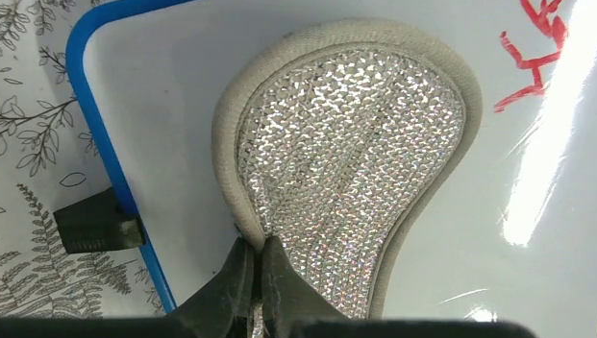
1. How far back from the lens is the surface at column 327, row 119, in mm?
124mm
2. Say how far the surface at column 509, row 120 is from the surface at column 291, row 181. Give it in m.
0.095m
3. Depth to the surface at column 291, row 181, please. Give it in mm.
129mm
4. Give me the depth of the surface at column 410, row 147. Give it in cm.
13.7cm
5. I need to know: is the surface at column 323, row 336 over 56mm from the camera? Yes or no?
No
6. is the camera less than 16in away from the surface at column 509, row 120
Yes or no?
Yes
